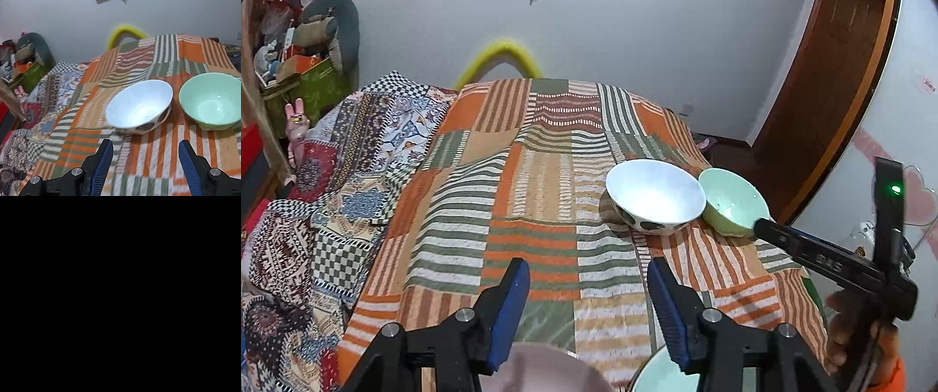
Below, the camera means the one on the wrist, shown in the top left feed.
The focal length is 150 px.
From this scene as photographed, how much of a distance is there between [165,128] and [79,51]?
1565 mm

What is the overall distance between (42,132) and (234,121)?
0.79 m

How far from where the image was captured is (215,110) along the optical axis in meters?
0.26

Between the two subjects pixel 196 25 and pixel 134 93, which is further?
pixel 196 25

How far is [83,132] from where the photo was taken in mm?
381

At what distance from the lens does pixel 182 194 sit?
7.03 inches

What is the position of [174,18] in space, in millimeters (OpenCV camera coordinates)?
(494, -793, 1230)

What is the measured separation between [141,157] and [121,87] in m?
0.29

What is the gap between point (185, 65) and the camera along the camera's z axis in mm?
434

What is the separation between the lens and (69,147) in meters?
0.36

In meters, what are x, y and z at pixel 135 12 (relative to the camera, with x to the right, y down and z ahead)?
(0.119, -0.828, 1.262)

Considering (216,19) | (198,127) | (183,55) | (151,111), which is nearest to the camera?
(198,127)

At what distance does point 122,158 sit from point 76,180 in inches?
8.22

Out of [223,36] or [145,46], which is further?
[223,36]

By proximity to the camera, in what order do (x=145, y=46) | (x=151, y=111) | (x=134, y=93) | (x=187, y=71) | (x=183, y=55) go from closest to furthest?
(x=151, y=111)
(x=134, y=93)
(x=187, y=71)
(x=183, y=55)
(x=145, y=46)

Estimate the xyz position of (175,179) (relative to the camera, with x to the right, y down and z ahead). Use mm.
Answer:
(85, 132, 203)

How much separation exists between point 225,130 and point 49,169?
429 mm

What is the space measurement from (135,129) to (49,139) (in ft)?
1.05

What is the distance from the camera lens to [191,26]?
1246mm

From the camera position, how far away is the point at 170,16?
1229 mm

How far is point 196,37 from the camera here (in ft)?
2.04

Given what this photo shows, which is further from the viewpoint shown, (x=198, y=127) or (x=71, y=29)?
(x=71, y=29)

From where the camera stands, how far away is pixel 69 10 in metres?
1.30
